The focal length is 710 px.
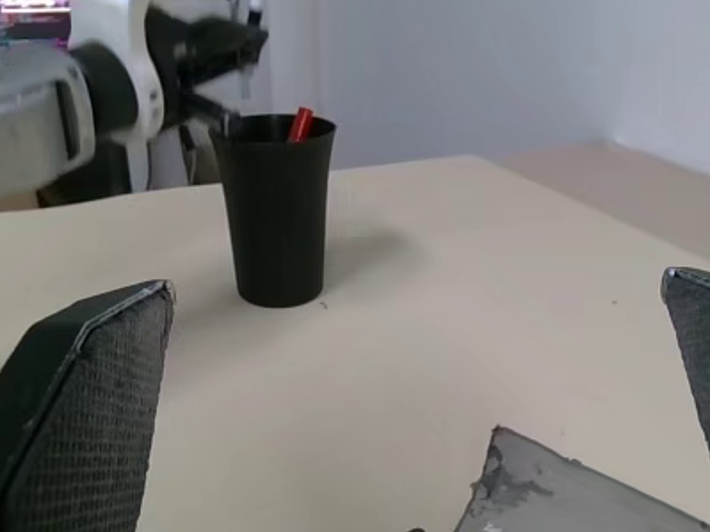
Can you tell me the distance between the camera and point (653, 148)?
0.80 meters

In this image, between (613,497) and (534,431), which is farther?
(534,431)

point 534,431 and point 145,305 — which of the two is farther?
point 534,431

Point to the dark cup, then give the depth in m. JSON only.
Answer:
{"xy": [282, 207], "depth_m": 0.427}

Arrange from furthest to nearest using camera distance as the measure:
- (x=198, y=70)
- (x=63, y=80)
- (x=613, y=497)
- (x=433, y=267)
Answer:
(x=433, y=267) → (x=198, y=70) → (x=63, y=80) → (x=613, y=497)

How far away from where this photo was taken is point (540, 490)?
27.5 cm

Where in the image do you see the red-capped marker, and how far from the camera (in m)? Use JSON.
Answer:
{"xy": [299, 125], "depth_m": 0.466}

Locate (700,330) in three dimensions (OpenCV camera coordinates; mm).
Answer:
(45, 8, 90)

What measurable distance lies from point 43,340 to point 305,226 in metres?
0.37

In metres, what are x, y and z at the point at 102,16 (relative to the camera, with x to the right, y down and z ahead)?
(-0.120, -0.119, 0.331)

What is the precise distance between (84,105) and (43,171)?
3.6cm

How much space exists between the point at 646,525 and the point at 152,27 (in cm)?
31.1

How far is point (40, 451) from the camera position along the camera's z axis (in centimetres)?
6.1

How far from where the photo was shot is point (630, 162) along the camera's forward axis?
77.4 cm

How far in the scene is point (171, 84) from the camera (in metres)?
0.37

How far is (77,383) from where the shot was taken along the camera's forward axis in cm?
6.9

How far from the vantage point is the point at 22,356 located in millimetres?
70

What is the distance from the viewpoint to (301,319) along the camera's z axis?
0.45 meters

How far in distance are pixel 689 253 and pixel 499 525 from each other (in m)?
0.36
